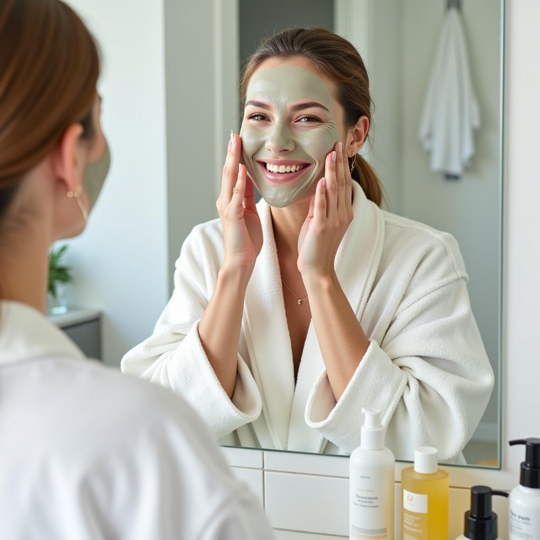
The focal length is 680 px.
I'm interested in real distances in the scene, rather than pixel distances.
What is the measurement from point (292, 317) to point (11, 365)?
0.61 meters

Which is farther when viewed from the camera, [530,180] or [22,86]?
[530,180]

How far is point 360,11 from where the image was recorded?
103cm

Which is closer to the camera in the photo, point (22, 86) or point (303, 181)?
point (22, 86)

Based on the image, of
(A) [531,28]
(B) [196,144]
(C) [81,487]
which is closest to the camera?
(C) [81,487]

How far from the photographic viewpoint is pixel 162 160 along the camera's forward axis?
1.20 meters

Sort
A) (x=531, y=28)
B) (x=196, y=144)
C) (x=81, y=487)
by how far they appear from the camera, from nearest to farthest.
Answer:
(x=81, y=487), (x=531, y=28), (x=196, y=144)

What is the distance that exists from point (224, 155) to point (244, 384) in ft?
1.22

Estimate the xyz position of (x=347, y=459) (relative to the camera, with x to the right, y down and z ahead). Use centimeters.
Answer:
(12, 30, 107)

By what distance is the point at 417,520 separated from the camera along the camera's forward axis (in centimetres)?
94

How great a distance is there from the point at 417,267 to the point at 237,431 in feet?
1.30

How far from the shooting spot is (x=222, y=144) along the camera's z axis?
1104 millimetres

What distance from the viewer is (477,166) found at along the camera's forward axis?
1005 mm

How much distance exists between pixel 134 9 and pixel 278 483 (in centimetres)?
84

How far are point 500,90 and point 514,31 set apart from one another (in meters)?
0.08

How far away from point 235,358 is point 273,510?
10.2 inches

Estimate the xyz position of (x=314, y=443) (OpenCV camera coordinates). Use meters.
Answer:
(0.07, 0.28, 1.08)

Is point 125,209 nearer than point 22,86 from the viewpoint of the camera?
No

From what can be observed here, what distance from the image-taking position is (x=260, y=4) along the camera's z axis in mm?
1066

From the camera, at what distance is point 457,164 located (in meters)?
1.02

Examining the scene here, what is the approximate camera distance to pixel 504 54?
3.18 feet

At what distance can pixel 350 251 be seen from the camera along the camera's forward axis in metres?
1.05

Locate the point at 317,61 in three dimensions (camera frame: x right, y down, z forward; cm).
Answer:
(7, -31, 102)
